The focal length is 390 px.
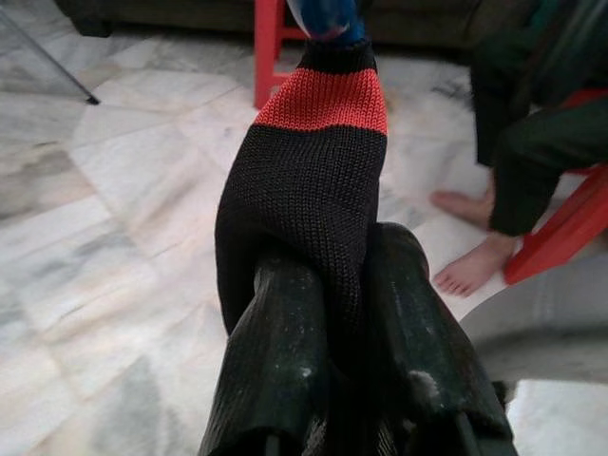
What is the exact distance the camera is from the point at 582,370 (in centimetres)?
35.3

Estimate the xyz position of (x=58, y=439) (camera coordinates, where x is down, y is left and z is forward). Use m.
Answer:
(0.400, 0.468, 0.717)

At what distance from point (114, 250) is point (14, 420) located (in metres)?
0.391

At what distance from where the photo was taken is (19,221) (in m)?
1.004

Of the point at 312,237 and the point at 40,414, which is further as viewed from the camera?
the point at 40,414

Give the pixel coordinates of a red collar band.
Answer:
(323,100)

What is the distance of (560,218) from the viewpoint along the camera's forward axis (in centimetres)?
87.4

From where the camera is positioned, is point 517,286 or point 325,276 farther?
point 517,286

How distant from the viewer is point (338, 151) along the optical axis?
0.276 feet

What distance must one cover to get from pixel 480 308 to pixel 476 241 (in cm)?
61.9

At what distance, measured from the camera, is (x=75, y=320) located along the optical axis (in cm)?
85.2

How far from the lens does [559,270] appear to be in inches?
15.22

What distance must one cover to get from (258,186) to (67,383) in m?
0.902

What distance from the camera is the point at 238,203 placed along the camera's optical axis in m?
0.087

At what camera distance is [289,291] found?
0.210 ft

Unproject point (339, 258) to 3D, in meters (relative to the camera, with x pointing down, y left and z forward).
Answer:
(0.006, -0.006, 0.071)

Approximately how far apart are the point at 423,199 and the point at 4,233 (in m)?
1.132

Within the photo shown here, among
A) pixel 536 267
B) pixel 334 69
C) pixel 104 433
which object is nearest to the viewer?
pixel 334 69
